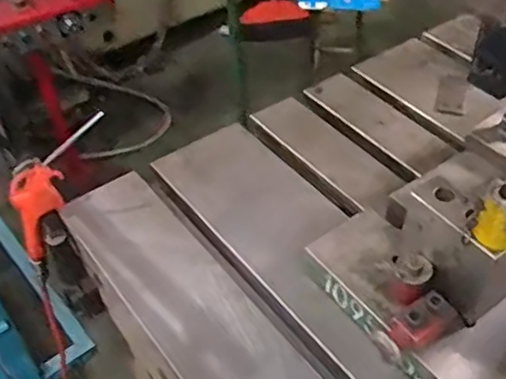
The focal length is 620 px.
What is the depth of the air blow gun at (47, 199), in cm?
75.5
